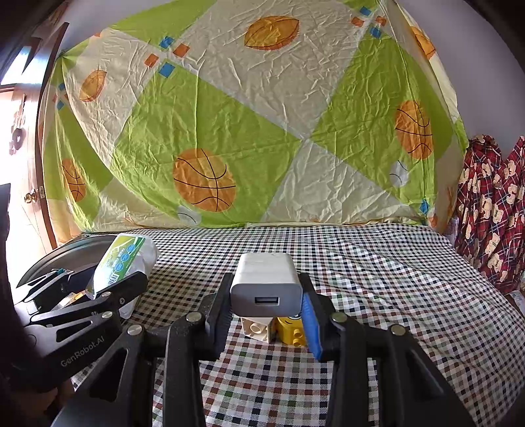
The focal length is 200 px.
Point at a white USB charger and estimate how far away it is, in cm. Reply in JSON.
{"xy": [266, 288], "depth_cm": 9.9}
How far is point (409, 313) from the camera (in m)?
0.192
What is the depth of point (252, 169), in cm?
44.0
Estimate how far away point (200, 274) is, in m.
0.320
